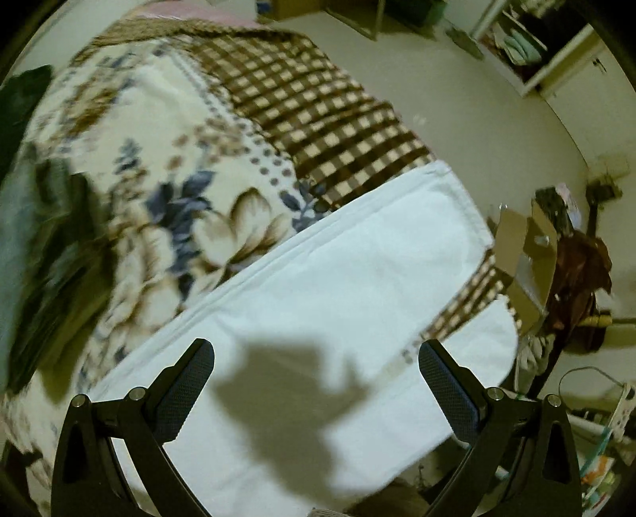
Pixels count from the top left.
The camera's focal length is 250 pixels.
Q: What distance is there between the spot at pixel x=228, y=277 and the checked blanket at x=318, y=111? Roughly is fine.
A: approximately 0.22 m
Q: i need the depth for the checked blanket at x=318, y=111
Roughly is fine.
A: approximately 0.26 m
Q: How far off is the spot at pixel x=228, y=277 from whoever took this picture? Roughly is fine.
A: approximately 0.24 m
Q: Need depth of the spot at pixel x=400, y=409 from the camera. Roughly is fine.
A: approximately 0.28 m
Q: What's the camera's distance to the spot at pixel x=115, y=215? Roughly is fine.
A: approximately 0.23 m
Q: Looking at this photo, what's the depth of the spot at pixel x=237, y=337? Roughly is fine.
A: approximately 0.24 m
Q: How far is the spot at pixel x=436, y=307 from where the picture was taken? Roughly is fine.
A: approximately 0.27 m
